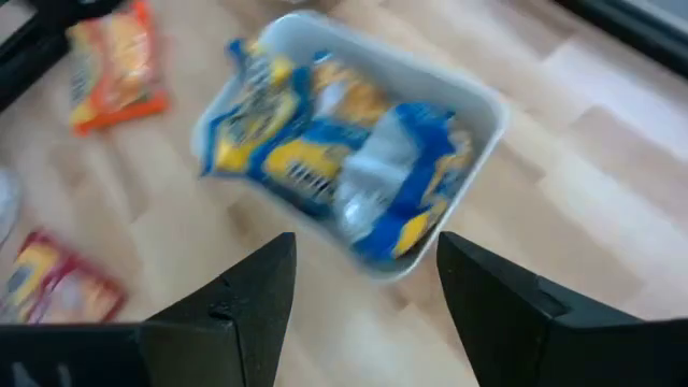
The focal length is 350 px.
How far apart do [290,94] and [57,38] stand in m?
0.389

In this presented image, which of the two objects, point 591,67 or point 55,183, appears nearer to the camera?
point 591,67

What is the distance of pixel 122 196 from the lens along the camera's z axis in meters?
0.373

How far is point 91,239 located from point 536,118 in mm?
446

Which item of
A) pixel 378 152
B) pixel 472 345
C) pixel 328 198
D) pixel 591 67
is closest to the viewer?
pixel 472 345

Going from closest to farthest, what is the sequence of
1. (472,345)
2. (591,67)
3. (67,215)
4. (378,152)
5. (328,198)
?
(472,345) → (378,152) → (328,198) → (591,67) → (67,215)

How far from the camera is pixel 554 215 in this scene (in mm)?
264

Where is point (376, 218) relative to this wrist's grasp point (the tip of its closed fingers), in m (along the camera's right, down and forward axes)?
(0.008, -0.005, 0.087)

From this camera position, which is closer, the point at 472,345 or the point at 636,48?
the point at 472,345

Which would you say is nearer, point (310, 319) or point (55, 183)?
point (310, 319)

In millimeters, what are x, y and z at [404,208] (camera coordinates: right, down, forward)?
(34, 8, 196)

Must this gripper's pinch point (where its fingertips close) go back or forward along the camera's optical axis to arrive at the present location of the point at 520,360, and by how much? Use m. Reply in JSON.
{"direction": "back", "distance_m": 0.041}

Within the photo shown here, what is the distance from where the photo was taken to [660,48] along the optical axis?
26.9cm

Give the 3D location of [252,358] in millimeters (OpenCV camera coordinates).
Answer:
(-17, 31, 66)

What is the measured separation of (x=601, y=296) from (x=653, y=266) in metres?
0.040

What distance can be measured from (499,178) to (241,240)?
0.230 m

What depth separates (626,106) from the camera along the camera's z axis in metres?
0.271

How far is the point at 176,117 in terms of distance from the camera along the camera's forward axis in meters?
0.382

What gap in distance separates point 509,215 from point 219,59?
33.4cm

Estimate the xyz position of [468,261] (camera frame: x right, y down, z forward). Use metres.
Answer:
(0.031, 0.017, 0.088)

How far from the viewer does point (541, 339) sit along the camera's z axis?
6.3 centimetres

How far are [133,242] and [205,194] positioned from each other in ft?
0.298

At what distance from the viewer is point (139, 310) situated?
0.332m

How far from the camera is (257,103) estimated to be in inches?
10.26

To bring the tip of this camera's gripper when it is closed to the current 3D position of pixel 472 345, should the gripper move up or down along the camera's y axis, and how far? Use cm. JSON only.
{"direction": "down", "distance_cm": 1.9}

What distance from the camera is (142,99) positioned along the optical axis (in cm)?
37.8

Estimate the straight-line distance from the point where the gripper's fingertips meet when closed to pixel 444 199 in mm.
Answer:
110
